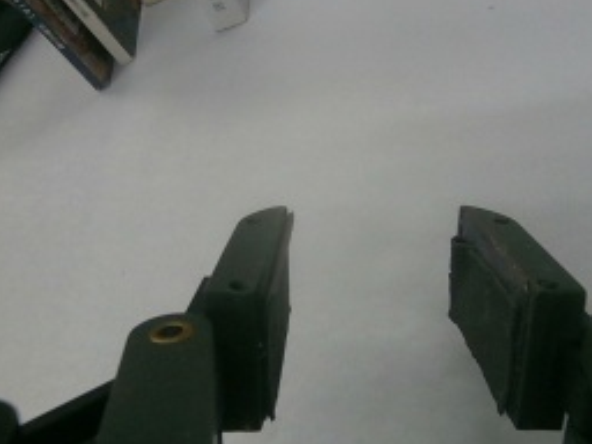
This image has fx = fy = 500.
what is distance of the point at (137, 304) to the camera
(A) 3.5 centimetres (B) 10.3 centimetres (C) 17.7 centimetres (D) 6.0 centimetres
(C)
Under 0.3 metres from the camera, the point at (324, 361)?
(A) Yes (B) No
(A)
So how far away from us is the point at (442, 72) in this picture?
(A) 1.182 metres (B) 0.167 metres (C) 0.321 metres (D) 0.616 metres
(B)
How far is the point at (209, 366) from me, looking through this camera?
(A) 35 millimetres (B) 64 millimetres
(B)
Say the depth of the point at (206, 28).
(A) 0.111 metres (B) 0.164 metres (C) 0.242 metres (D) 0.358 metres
(C)
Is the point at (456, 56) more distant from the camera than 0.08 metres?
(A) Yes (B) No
(A)
